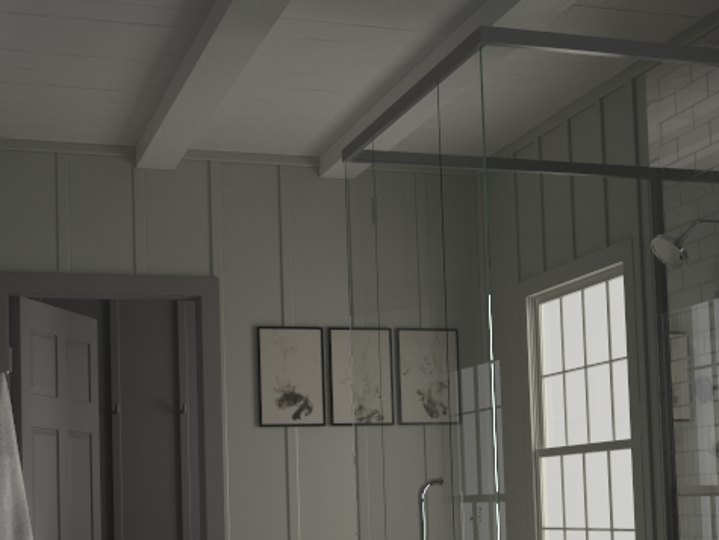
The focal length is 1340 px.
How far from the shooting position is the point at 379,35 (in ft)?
15.7

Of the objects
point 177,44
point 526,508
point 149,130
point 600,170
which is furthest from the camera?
point 149,130

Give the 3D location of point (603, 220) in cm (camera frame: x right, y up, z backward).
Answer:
(64, 13, -351)

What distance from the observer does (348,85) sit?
5.34 meters

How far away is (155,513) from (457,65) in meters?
4.20

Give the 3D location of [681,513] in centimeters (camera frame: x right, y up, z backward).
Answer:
(85, -64, -344)

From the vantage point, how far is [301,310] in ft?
20.5

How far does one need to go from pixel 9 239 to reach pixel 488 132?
3066 mm

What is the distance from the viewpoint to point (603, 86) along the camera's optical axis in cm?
358

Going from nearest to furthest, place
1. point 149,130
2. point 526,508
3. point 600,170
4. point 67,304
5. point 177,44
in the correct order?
point 526,508
point 600,170
point 177,44
point 149,130
point 67,304

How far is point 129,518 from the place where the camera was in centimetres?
711

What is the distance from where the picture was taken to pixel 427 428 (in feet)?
12.4

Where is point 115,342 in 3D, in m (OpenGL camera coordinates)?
(-1.30, -0.39, -7.24)

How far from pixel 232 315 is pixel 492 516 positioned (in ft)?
9.80

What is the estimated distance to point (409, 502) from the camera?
391 cm

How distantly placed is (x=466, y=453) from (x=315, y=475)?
8.88 feet

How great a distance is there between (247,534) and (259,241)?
135 centimetres

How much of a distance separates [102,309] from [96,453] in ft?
3.30

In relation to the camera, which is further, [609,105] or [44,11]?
[44,11]

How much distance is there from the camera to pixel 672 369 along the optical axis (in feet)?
11.5

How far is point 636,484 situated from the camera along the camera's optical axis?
3412 mm

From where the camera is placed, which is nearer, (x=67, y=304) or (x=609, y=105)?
(x=609, y=105)
